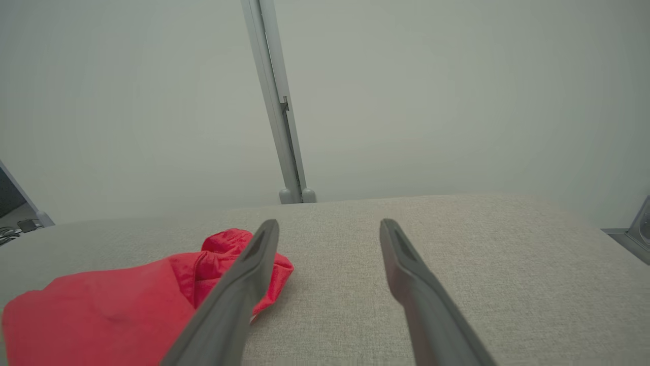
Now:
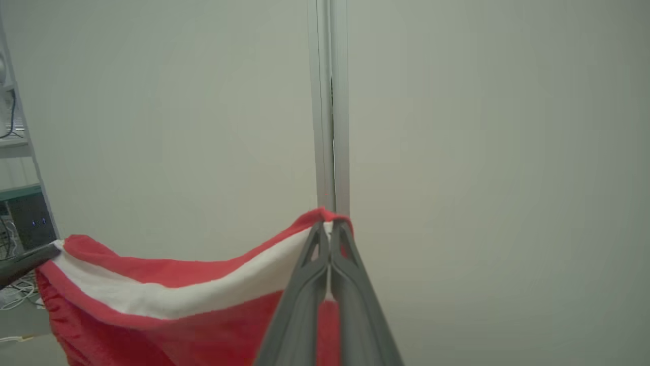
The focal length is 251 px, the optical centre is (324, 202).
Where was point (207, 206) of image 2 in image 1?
[151, 98]
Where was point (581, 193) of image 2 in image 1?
[449, 33]
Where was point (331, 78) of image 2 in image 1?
out of view
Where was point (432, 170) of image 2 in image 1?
[343, 27]
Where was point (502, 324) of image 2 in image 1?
[406, 152]
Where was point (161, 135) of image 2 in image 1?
[84, 30]
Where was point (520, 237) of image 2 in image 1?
[411, 77]
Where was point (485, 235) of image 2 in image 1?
[387, 80]
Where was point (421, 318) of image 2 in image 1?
[351, 161]
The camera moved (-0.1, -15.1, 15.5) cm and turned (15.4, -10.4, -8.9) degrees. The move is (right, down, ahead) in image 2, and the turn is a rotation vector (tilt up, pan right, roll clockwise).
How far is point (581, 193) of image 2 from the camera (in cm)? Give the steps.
Match in image 1: (449, 33)
Lens distortion: too large to triangulate
Depth ≈ 38.3 cm
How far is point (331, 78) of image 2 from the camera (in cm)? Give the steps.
Match in image 1: out of view, so can't triangulate
Depth ≈ 46.8 cm
